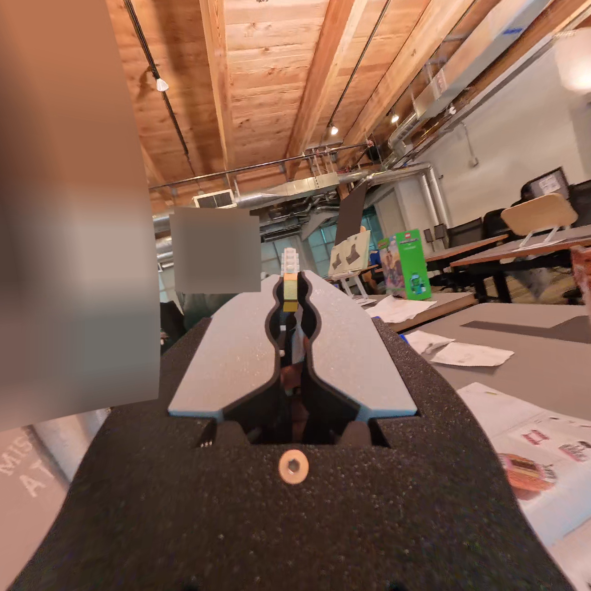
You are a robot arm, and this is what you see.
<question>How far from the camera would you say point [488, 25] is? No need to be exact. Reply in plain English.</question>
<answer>It's 2485 mm away.</answer>
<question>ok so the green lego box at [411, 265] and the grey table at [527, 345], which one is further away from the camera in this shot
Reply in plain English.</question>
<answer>I'd go with the green lego box.</answer>
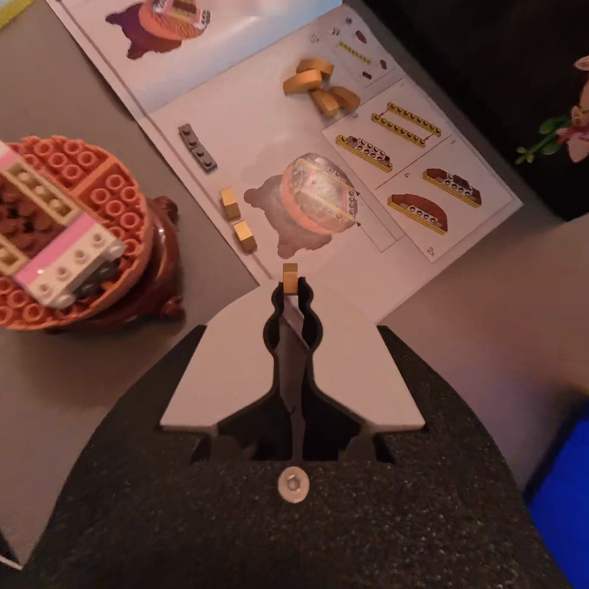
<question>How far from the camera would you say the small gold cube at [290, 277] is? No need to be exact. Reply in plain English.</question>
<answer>It's 139 mm away.</answer>
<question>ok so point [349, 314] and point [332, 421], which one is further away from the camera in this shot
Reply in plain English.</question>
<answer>I'd go with point [349, 314].</answer>
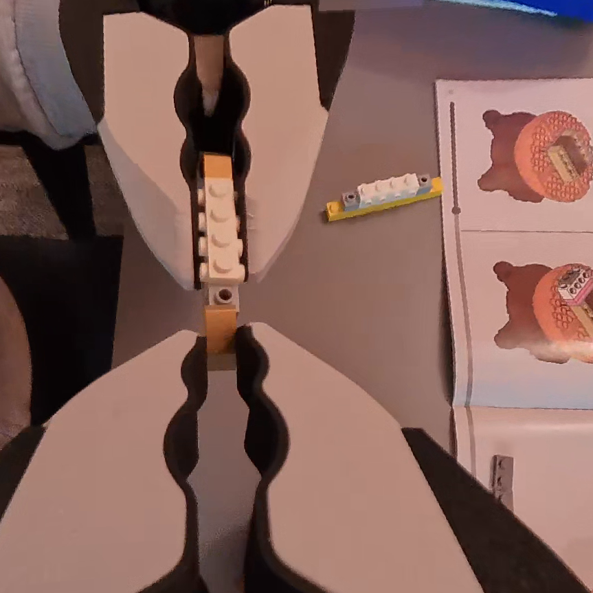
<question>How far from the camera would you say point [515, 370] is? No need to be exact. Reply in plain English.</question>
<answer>It's 287 mm away.</answer>
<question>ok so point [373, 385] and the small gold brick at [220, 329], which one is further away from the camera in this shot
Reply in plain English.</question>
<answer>I'd go with point [373, 385].</answer>
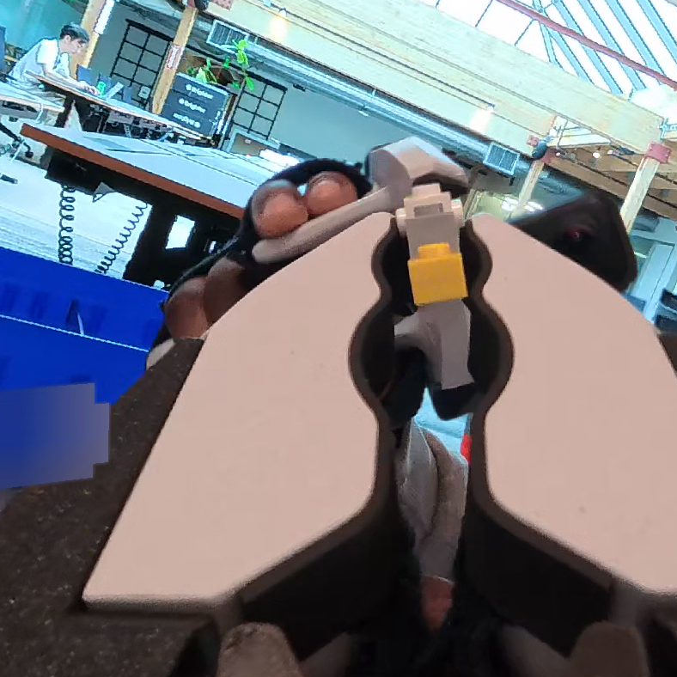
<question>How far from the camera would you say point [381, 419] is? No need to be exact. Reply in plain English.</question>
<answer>It's 83 mm away.</answer>
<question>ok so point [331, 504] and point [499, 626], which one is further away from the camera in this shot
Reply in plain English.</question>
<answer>I'd go with point [499, 626].</answer>
